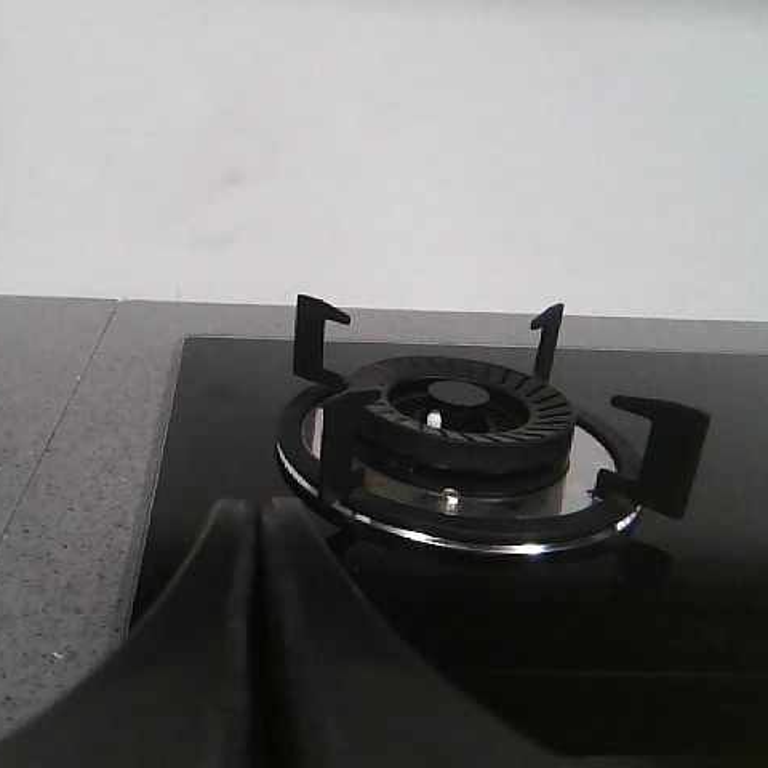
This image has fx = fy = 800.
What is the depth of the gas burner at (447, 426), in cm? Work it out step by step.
True size ≈ 19.7 cm
Edges: (281, 421), (705, 435)
Apparent size = √((705 − 281)² + (435 − 421)²) = 424 px
Distance from the camera = focal length × true size / apparent size = 800 × 19.7 / 424 = 37.2 cm
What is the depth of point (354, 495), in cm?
35.8
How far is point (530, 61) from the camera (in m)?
0.60
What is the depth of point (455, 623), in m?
0.29
